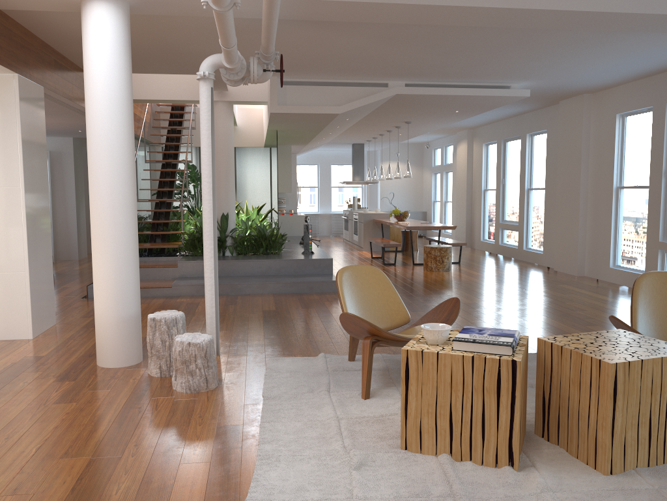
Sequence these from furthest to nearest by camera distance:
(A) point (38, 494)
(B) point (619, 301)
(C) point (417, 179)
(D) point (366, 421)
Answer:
(C) point (417, 179), (B) point (619, 301), (D) point (366, 421), (A) point (38, 494)

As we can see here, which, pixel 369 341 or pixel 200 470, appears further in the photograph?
pixel 369 341

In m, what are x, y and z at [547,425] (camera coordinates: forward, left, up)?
(2.93, -1.09, -0.89)

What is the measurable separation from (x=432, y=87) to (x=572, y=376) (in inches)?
220

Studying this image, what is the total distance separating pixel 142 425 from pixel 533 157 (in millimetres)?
9166

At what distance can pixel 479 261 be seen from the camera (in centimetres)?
1074

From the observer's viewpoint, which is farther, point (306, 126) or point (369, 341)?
point (306, 126)

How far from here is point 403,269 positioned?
9.59 m

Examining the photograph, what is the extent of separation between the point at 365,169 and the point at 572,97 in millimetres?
9028

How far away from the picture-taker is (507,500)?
2.35 metres

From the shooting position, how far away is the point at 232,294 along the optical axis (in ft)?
23.8

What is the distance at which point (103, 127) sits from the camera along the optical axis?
406cm

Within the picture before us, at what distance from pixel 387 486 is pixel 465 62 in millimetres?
5166

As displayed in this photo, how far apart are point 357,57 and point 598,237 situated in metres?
4.64

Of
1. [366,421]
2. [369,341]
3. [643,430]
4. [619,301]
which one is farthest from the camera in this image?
[619,301]

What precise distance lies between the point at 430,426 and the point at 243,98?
647 centimetres

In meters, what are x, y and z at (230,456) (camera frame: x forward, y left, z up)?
(2.78, 0.49, -0.99)

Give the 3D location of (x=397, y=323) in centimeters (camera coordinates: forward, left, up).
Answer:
(414, -45, -52)

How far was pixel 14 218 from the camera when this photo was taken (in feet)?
16.3

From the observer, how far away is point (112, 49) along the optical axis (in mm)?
4029

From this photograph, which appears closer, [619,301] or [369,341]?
[369,341]

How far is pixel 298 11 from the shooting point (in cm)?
435

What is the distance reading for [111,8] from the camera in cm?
401
